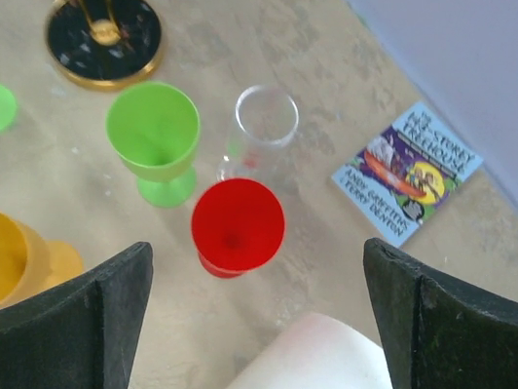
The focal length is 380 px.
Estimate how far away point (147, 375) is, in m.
0.440
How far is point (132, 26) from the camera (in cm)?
52.2
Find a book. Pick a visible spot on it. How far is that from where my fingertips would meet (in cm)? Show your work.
Where the fingertips would meet: at (254, 243), depth ≈ 15.0 cm
Book: at (408, 171), depth ≈ 53.8 cm
Ahead = object depth - fingertip depth = 53.8 - 15.0 = 38.8 cm
Right of the fingertips ≈ 21.4 cm
Down from the fingertips ≈ -6.1 cm
Distance = sqrt(ahead^2 + right^2 + down^2) = sqrt(38.8^2 + 21.4^2 + (-6.1)^2) = 44.7 cm
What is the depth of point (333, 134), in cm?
55.6
